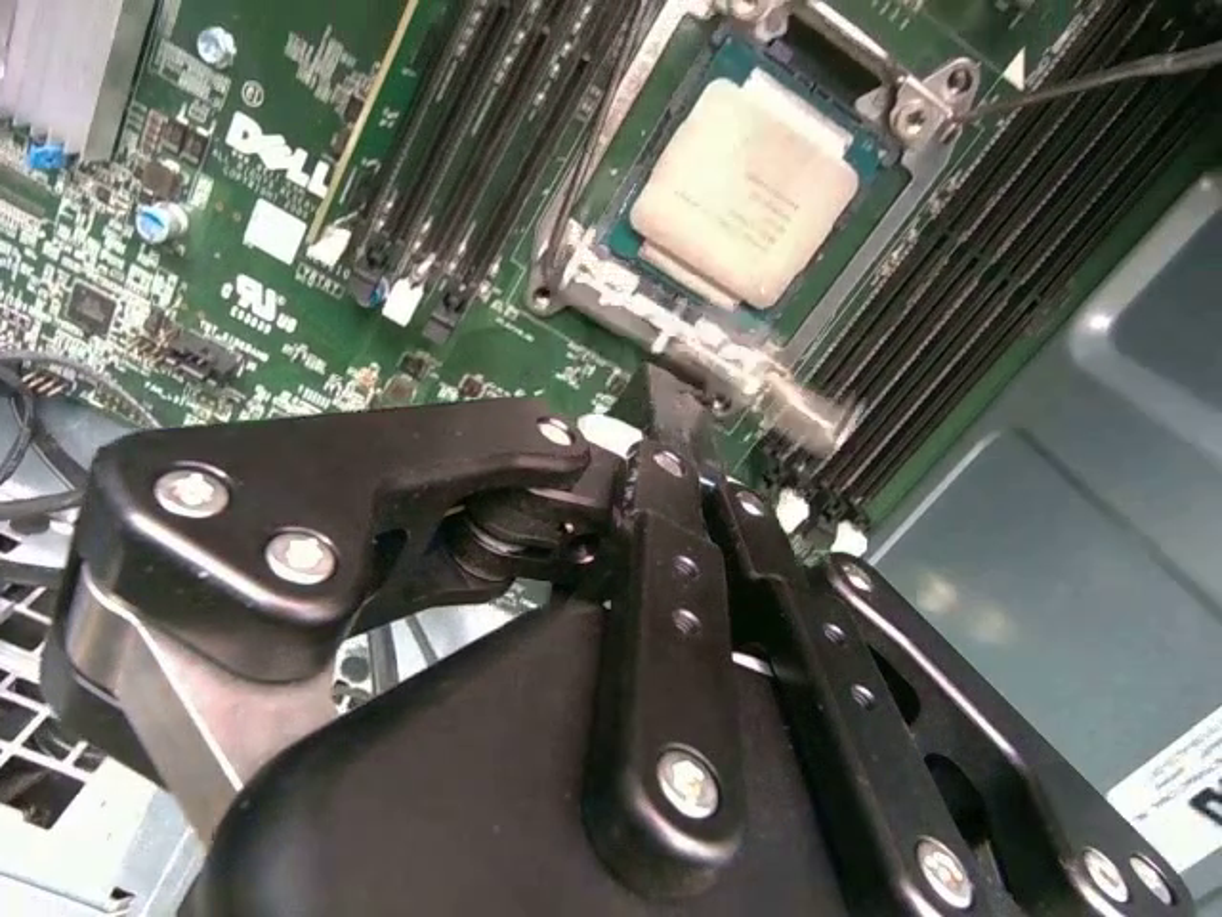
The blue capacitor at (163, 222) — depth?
Maybe 185 millimetres.
